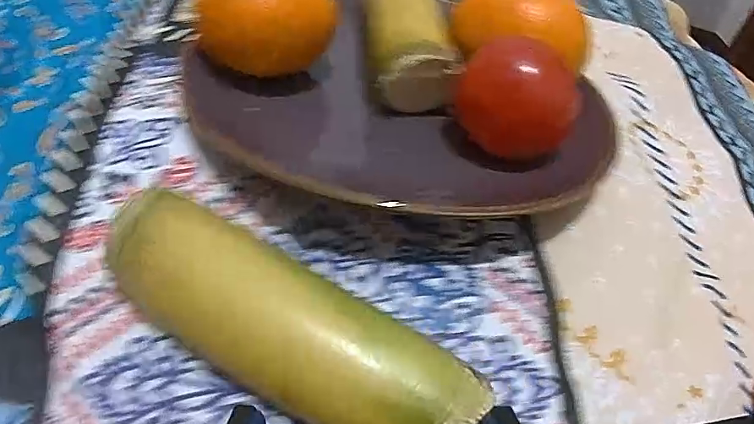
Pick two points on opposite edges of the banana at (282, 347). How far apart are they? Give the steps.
Physical size ≈ 3.6 cm
Endpoints: (254, 394), (324, 278)
Apparent size = sqrt((324 - 254)^2 + (394 - 278)^2) = 135 px
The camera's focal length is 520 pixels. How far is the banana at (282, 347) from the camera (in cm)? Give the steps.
Depth = focal length * physical size / apparent size = 520 * 3.6 / 135 = 13.9 cm
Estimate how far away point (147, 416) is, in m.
0.13
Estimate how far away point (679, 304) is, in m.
0.19
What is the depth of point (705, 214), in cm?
23.0
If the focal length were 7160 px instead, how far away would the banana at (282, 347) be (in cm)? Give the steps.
Depth = focal length * physical size / apparent size = 7160 * 3.6 / 135 = 190.9 cm
